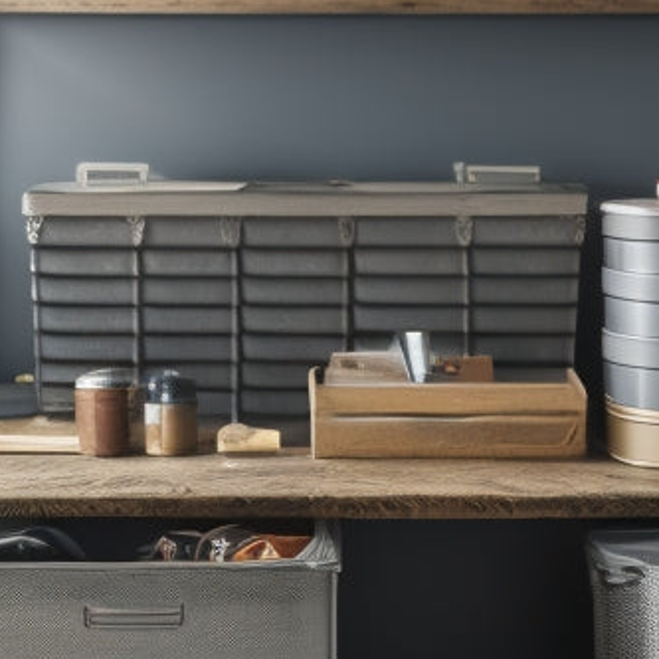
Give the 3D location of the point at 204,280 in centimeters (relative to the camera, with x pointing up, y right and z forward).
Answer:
(8, -21, 271)

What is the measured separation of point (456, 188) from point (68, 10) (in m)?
0.72

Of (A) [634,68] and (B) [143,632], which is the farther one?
(A) [634,68]

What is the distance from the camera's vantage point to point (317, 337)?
108 inches

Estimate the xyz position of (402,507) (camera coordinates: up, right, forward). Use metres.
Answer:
(-0.25, 0.10, 2.41)

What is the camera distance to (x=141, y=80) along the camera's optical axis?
2924mm

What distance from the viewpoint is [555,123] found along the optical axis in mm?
2980

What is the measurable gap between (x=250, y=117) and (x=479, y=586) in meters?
0.95

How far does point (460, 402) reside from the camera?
8.58 ft

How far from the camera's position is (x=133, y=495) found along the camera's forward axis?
2376mm

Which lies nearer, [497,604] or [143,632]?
[143,632]

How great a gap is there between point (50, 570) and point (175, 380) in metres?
0.36

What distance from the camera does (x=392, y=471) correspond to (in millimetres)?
2544

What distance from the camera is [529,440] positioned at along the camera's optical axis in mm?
2637

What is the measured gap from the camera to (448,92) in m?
2.96

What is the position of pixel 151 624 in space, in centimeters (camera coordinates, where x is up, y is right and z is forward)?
(-43, -27, 245)

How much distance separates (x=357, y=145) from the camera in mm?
2965

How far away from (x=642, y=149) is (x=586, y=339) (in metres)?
0.36

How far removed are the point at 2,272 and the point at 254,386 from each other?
552 millimetres

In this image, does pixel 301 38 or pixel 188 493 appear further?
pixel 301 38

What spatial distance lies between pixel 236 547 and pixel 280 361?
34 centimetres
